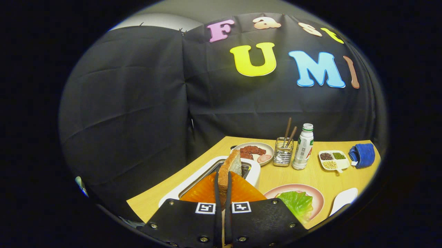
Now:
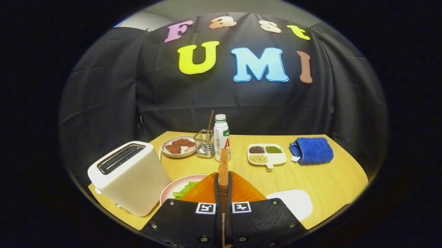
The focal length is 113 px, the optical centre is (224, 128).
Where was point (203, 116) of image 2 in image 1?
[267, 121]
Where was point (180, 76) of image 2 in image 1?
[238, 78]
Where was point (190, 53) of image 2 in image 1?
[246, 54]
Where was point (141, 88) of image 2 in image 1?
[193, 90]
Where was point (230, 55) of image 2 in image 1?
[288, 58]
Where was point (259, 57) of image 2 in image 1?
[316, 61]
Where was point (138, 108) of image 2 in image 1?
[190, 111]
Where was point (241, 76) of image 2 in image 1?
[304, 81]
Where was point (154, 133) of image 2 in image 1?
[209, 138]
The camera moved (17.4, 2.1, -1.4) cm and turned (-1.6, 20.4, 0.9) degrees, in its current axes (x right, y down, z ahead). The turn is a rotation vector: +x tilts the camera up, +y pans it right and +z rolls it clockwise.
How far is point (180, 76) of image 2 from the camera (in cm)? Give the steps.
Match in image 1: (238, 78)
Lens distortion: too large to triangulate
Estimated depth ~ 69.4 cm
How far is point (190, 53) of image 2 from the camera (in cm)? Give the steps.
Match in image 1: (246, 54)
Lens distortion: too large to triangulate
Estimated depth ~ 62.6 cm
